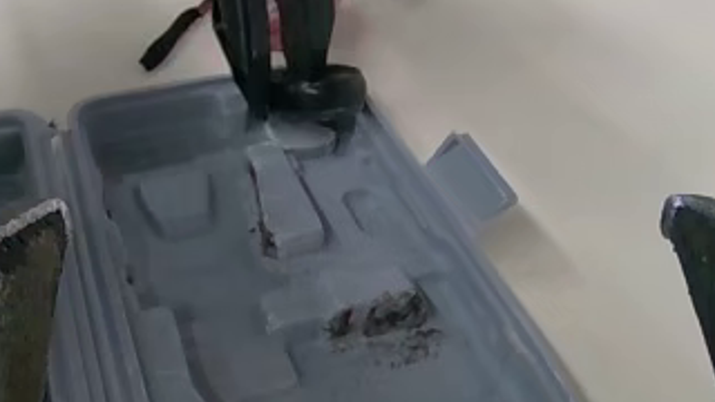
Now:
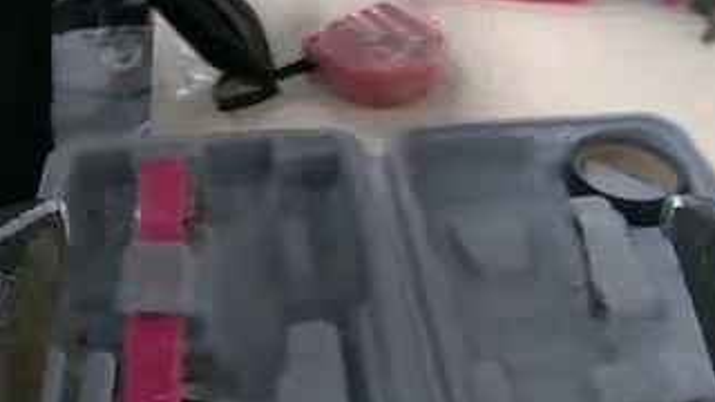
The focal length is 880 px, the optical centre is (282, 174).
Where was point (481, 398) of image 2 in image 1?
[151, 342]
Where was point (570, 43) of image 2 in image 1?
hidden
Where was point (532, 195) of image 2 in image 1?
[213, 149]
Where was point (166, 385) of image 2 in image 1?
out of view
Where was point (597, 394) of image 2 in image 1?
[265, 321]
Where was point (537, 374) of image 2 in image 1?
[209, 312]
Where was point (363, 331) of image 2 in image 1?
hidden
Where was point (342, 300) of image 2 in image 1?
hidden
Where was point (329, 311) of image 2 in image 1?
hidden
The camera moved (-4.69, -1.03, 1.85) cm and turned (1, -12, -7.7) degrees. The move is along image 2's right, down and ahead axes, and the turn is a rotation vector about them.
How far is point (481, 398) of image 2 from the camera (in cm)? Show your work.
In image 1: (151, 342)
Lens distortion: small
With the camera's turn undone = (151, 342) rotated by (-1, 12, 7.7) degrees = (313, 349)
Shift in x = 313 - 481 = -168 px
Pixels from centre = 313 - 282 = 31 px
Depth = (focal length · move right - pixels from centre · move ahead) / shift = (880 · (-4.69) - 31 · 1.85) / (-168) = (-4127.2 - 57.35) / (-168) = -4184.55 / (-168) = 24.9 cm
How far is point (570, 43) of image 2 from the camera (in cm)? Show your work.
In image 1: hidden, so can't triangulate
Depth by eye ≈ 43.4 cm
